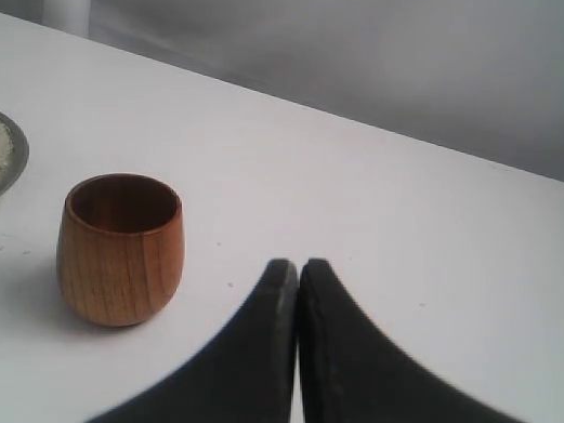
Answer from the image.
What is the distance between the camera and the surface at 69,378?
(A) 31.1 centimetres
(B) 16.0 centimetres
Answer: (A)
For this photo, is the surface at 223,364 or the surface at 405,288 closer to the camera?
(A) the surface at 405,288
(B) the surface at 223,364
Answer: (B)
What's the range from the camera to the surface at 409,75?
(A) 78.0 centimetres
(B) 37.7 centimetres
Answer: (A)
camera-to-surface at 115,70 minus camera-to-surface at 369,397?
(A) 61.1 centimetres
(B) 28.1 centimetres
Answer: (A)
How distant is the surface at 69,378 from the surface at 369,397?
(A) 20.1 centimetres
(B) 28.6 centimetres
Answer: (B)
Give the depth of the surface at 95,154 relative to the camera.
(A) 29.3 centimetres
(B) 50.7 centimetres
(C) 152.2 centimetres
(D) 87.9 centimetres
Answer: (B)
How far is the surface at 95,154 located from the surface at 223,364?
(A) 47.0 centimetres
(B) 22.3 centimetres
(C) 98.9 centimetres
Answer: (A)
